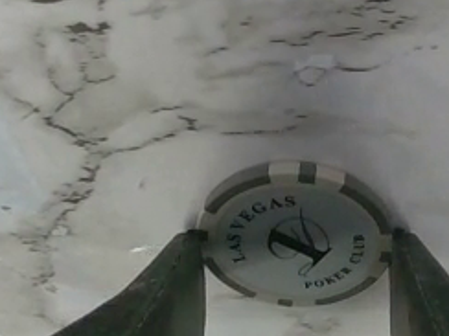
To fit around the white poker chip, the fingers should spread 4cm.
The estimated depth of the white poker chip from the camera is 14cm.
